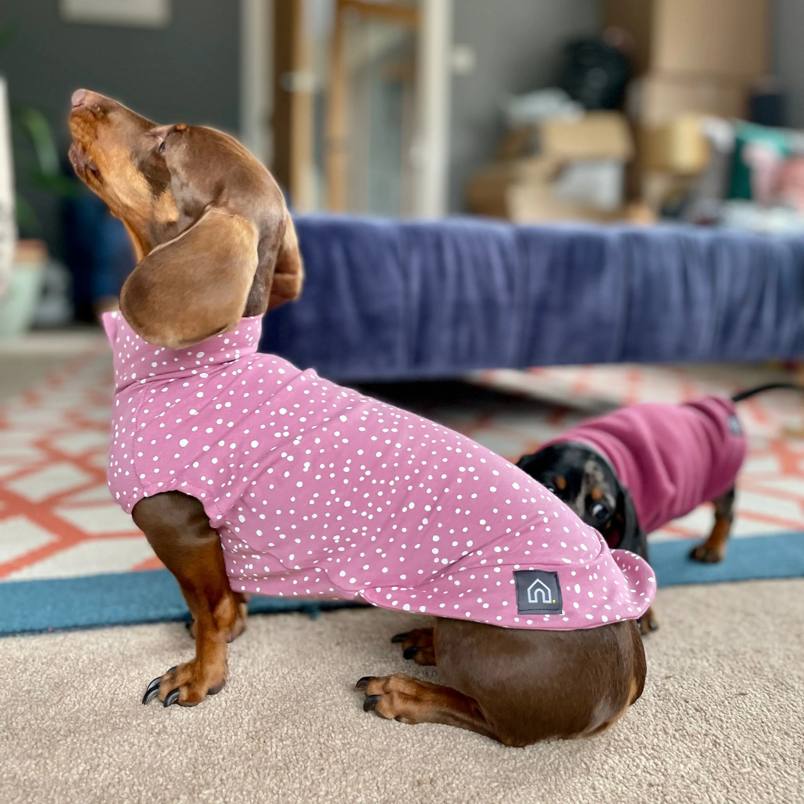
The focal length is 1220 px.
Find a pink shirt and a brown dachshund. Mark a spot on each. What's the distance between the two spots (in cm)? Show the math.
Pink shirt: at (353, 494), depth ≈ 66.9 cm
Brown dachshund: at (253, 273), depth ≈ 65.0 cm
Offset in the image plane ≈ 13.0 cm
Depth offset = 66.9 − 65.0 = 1.9 cm
Straight-line distance = √(offset in the image plane² + depth offset²) = √(13.0² + 1.9²) = 13.1 cm
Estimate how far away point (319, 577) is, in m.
0.699
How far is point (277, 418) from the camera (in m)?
0.679
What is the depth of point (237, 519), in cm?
68.8
